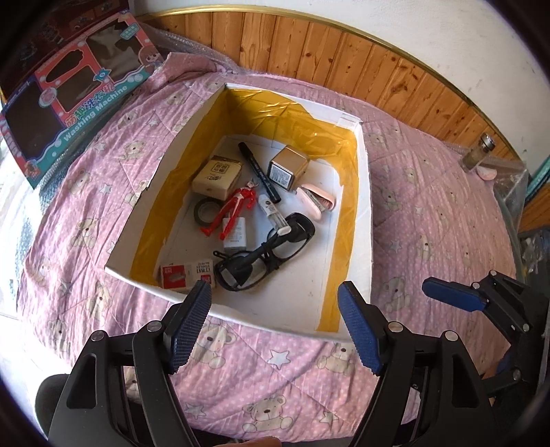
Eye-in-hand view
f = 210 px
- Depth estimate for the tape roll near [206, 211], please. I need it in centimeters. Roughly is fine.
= 29
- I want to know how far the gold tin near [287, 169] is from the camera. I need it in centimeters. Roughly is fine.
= 30
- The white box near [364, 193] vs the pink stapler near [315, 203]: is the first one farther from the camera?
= No
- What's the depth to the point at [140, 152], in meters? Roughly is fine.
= 0.34
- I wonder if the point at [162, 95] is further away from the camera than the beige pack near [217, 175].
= Yes
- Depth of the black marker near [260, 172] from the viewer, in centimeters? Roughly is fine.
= 33
